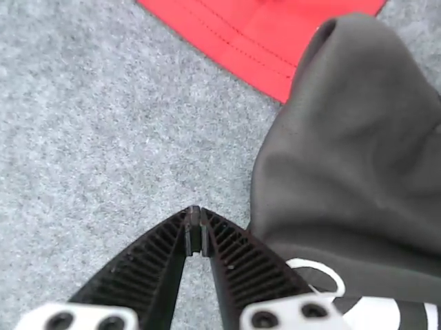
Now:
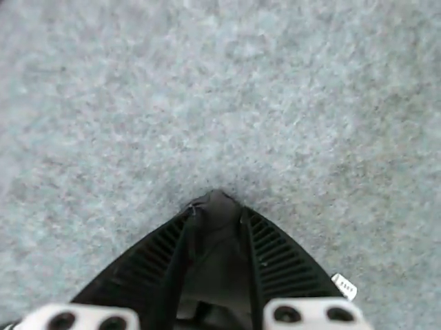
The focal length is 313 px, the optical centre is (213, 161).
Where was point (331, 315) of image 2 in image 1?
on the gripper
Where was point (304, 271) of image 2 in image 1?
on the gripper
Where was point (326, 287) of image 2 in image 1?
on the gripper
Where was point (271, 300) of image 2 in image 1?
on the gripper
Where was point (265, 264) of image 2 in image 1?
on the gripper
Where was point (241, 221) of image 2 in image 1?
on the gripper
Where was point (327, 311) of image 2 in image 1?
on the gripper
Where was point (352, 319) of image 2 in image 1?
on the gripper
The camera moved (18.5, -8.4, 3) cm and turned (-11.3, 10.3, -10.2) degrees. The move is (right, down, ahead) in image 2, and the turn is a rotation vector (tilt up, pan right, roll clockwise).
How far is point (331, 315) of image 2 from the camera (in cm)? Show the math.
Match in image 1: it moves with the camera, so can't triangulate
Depth by eye ≈ 7.4 cm
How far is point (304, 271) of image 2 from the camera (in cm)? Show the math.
Match in image 1: it moves with the camera, so can't triangulate
Depth by eye ≈ 8.9 cm
